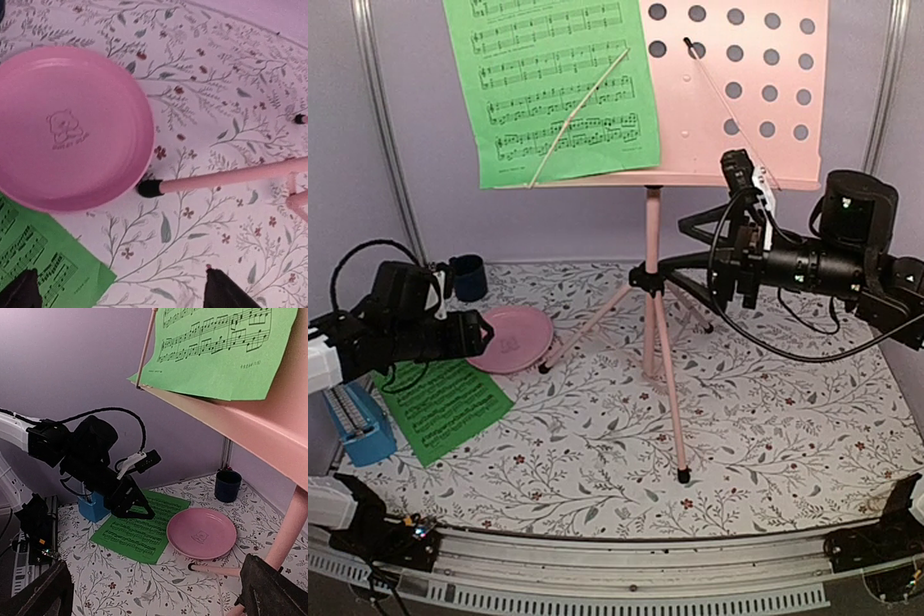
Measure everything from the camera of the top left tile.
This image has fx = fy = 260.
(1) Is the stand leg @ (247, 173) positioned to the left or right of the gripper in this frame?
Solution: right
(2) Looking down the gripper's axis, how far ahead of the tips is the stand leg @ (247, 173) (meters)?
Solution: approximately 0.124 m
